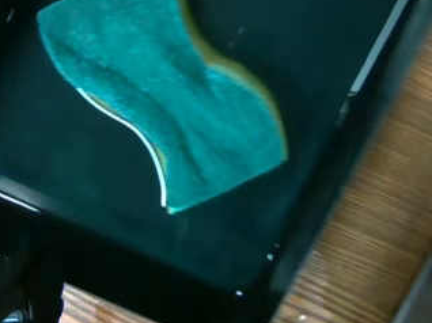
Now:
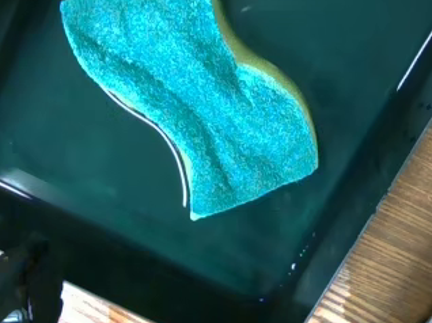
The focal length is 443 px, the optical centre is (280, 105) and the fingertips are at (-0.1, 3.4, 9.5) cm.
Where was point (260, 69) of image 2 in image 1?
[227, 68]
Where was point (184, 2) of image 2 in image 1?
[153, 7]
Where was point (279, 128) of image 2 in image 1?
[247, 122]
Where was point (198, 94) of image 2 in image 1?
[169, 93]
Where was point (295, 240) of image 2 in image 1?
[269, 230]
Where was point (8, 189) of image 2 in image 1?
out of view
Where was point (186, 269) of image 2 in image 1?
[165, 263]
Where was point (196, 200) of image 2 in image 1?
[172, 194]
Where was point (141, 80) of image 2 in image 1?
[116, 82]
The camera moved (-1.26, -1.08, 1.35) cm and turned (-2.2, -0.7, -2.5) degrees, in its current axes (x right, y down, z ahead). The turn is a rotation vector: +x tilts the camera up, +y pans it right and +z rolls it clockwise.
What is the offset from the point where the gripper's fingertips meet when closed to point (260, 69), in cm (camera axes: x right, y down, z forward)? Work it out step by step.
Same point in image 1: (227, 68)
Lens distortion: small
Corrected for the turn = (227, 68) rotated by (2.2, 0.7, 2.5) degrees = (234, 49)
Parallax in x = 234 − 260 = -26 px
Pixels from centre = 234 − 280 = -46 px
Depth = (focal length × move right − pixels from centre × move ahead) / parallax = (443 × (-1.26) − (-46) × 1.35) / (-26) = (-558.18 − (-62.1)) / (-26) = -496.08 / (-26) = 19.1 cm
Right of the camera = (x − centre x) × depth / focal length = (260 − 280) × 19.1 / 443 = -0.9 cm
Down from the camera = (y − centre y) × depth / focal length = (69 − 105) × 19.1 / 443 = -1.6 cm
Offset = (right, down, depth) − fingertips = (-0.9, -1.6, 19.1) − (-0.1, 3.4, 9.5) = (-0.8, -5.0, 9.6) cm
Is that point where the fingertips would close? no
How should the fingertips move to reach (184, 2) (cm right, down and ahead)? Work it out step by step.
Same point in image 1: (153, 7)
Lens distortion: small
Corrected for the turn = (153, 7) rotated by (2.2, 0.7, 2.5) degrees = (162, -16)
Parallax in x = 162 − 184 = -22 px
Pixels from centre = 162 − 280 = -118 px
Depth = (focal length × move right − pixels from centre × move ahead) / parallax = (443 × (-1.26) − (-118) × 1.35) / (-22) = (-558.18 − (-159.3)) / (-22) = -398.88 / (-22) = 18.1 cm
Right of the camera = (x − centre x) × depth / focal length = (184 − 280) × 18.1 / 443 = -3.9 cm
Down from the camera = (y − centre y) × depth / focal length = (2 − 105) × 18.1 / 443 = -4.2 cm
Offset = (right, down, depth) − fingertips = (-3.9, -4.2, 18.1) − (-0.1, 3.4, 9.5) = (-3.8, -7.6, 8.6) cm
Is that point where the fingertips would close? no
